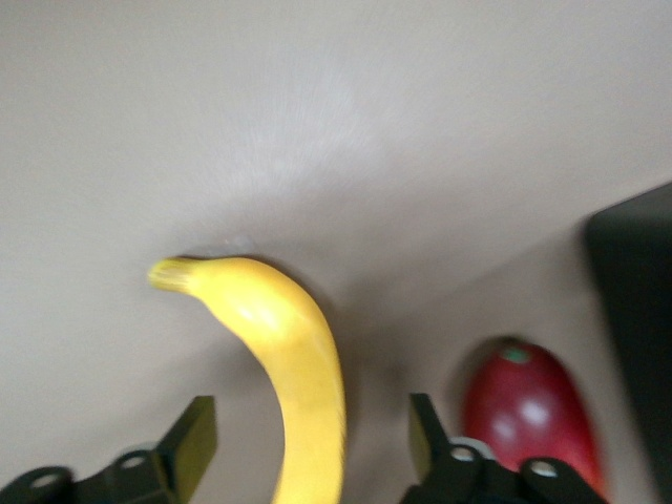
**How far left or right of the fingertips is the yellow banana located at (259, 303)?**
left by 2.8 cm

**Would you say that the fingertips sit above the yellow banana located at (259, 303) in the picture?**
no

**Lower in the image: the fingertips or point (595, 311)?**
the fingertips

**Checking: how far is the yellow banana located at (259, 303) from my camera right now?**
19.4 cm

